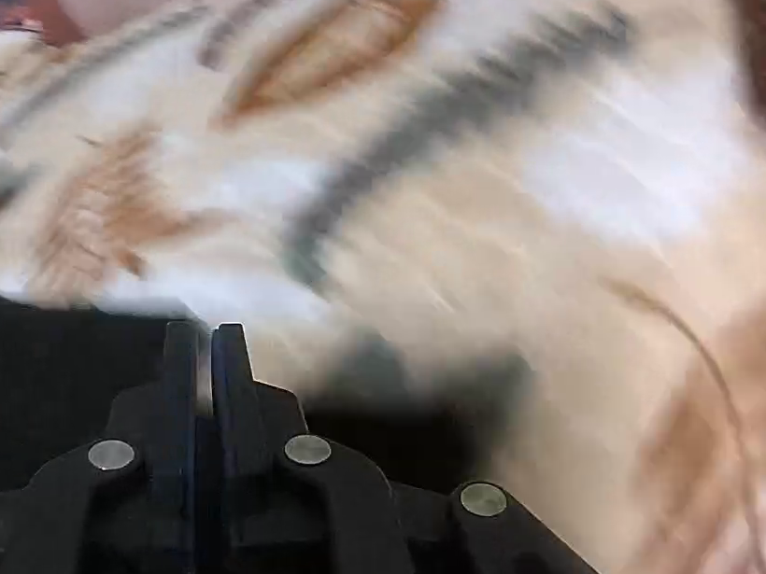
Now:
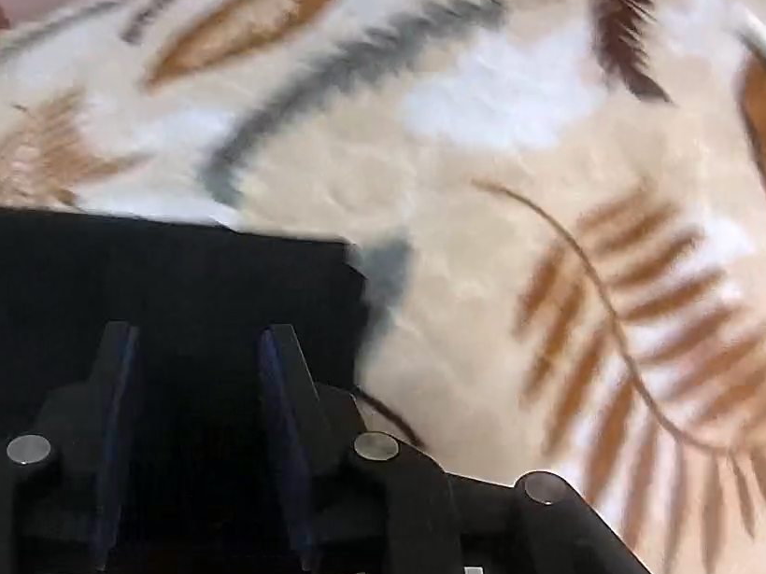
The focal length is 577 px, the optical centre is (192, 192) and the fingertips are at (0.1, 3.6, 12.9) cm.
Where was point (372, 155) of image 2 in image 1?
[486, 236]
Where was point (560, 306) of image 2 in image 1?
[690, 456]
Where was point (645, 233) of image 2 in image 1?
out of view
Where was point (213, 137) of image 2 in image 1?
[299, 197]
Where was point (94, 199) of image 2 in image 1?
[165, 268]
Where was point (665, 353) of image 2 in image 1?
out of view
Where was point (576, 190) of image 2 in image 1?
[720, 294]
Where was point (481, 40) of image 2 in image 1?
[611, 77]
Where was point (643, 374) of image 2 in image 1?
[765, 543]
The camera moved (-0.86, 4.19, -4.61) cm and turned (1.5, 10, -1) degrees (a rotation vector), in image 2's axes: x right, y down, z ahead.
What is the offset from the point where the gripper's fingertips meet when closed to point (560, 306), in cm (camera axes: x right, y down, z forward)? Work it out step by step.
Match in image 1: (690, 456)
Lens distortion: too large to triangulate
Depth by eye: about 17.5 cm
Right of the camera: about 13.4 cm
Down from the camera: about 4.1 cm
From the fingertips = (right, down, depth) - fingertips = (13.4, 4.1, 17.5) - (0.1, 3.6, 12.9) = (13.3, 0.5, 4.6) cm
Between the fingers? no
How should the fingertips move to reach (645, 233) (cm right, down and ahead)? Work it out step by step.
Match in image 1: out of view, so can't triangulate
Depth by eye: about 17.6 cm
Right of the camera: about 17.9 cm
Down from the camera: about 1.6 cm
From the fingertips = (right, down, depth) - fingertips = (17.9, 1.6, 17.6) - (0.1, 3.6, 12.9) = (17.8, -2.0, 4.7) cm
Between the fingers? no
